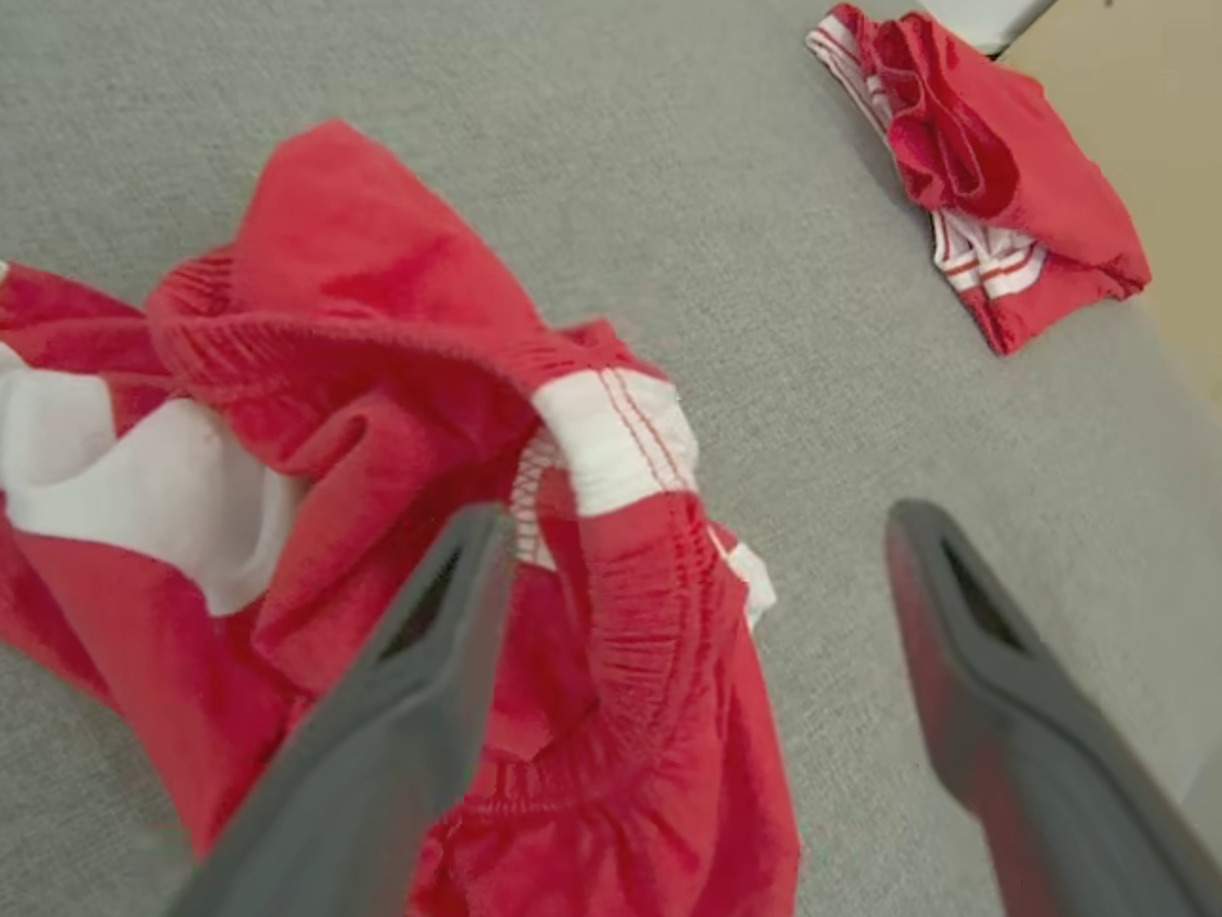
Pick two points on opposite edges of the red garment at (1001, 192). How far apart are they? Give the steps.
Physical size ≈ 17.6 cm
Edge pixels: (887, 21), (1078, 308)
Size in pixels = √((1078 - 887)² + (308 - 21)²) = 345 px
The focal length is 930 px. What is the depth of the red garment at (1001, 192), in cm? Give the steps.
Depth = focal length · physical size / size in pixels = 930 · 17.6 / 345 = 47.4 cm
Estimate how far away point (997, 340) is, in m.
0.420
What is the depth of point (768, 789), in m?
0.168
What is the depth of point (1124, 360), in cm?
50.6
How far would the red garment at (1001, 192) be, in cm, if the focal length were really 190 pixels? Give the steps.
Depth = focal length · physical size / size in pixels = 190 · 17.6 / 345 = 9.7 cm
